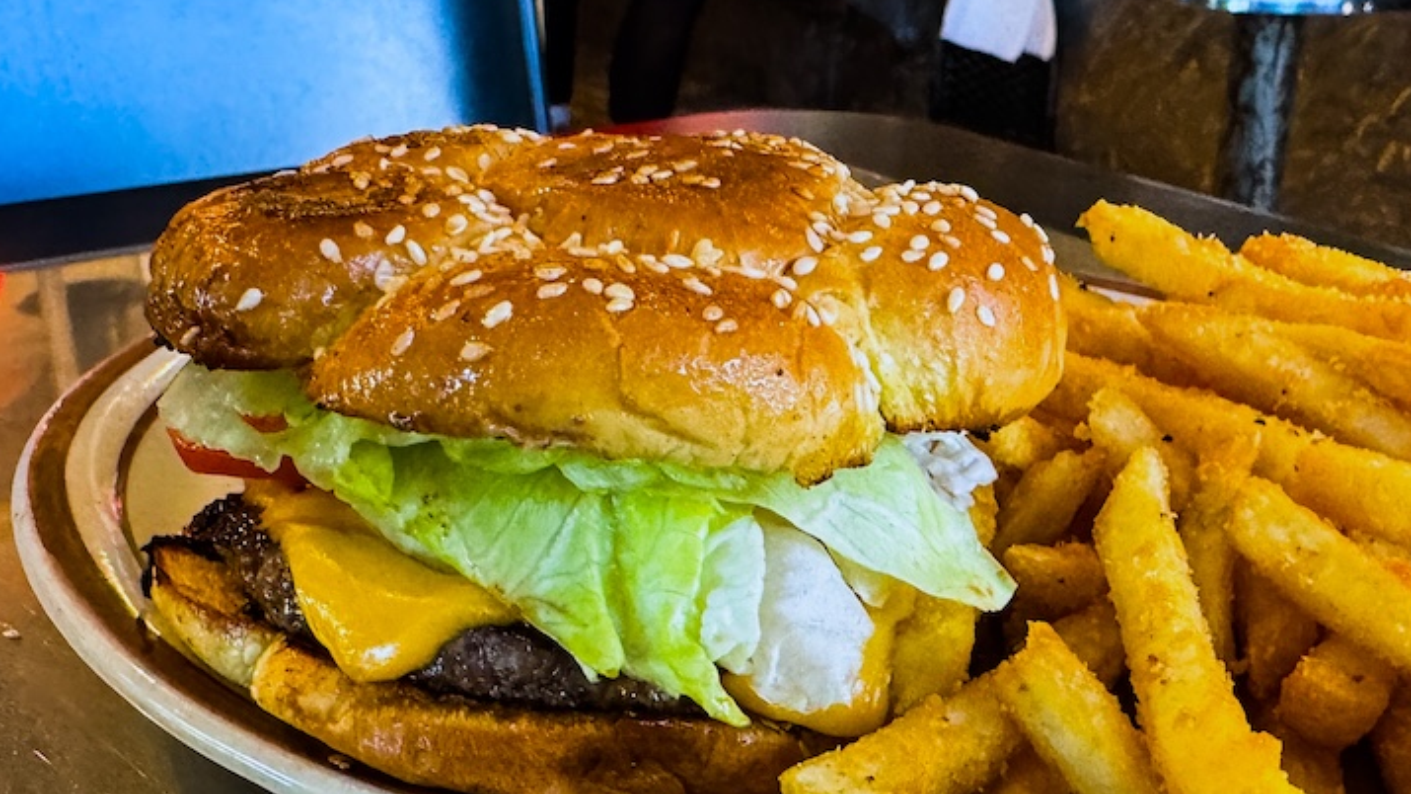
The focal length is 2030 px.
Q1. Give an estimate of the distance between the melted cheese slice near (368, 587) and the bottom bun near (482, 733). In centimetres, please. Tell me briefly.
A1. 3.4 centimetres

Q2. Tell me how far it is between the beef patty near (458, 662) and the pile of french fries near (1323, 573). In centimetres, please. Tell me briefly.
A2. About 13.8 centimetres.

